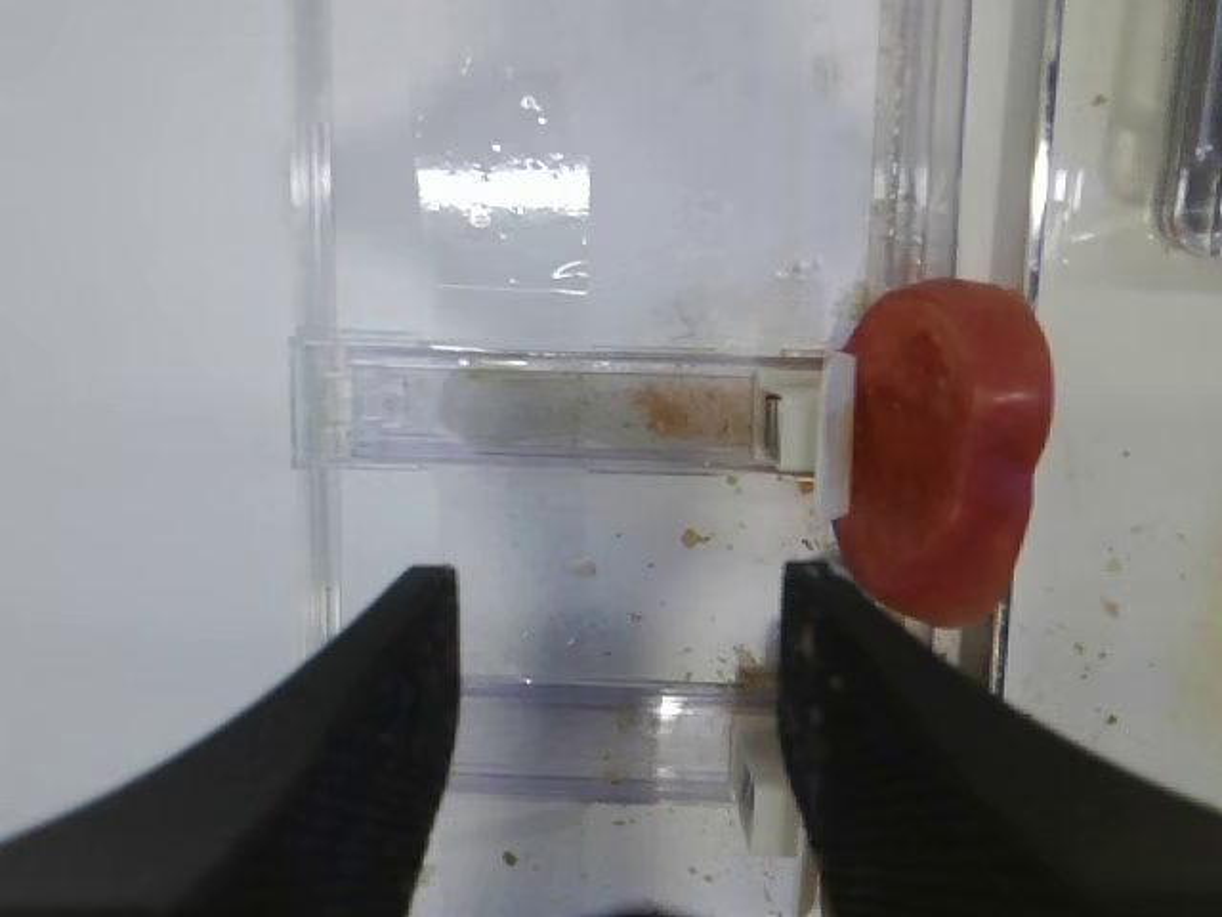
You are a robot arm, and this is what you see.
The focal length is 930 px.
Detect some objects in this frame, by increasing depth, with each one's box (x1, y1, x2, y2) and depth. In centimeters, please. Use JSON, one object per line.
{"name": "red tomato slice", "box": [836, 279, 1052, 627], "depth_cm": 20.7}
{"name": "clear plastic tray", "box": [1035, 0, 1222, 290], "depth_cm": 26.0}
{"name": "clear plastic tray", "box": [292, 0, 968, 913], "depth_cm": 27.2}

